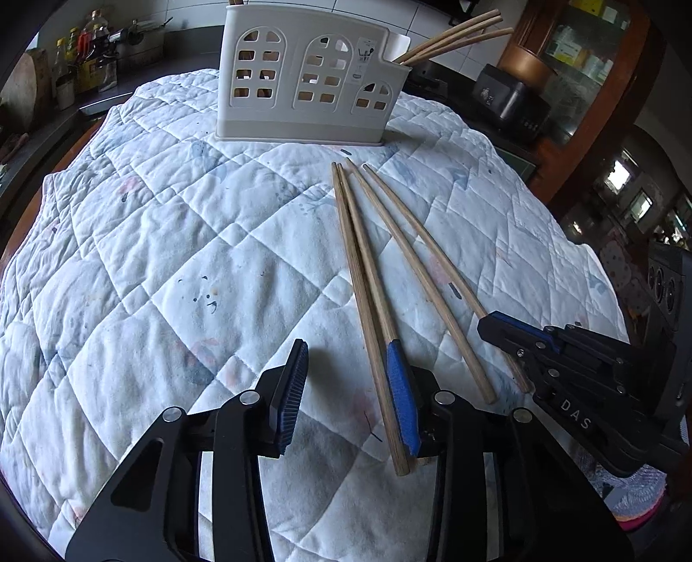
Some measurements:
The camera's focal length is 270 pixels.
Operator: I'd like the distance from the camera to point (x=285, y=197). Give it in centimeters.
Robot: Depth: 19.2 cm.
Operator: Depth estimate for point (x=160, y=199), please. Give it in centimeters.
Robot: Estimated at 16.1 cm.
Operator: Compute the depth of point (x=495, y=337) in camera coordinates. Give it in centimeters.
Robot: It's roughly 15.7 cm from the lens.
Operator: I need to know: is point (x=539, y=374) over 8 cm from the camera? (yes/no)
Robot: yes
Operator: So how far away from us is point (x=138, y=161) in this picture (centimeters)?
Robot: That's 17.9 cm.
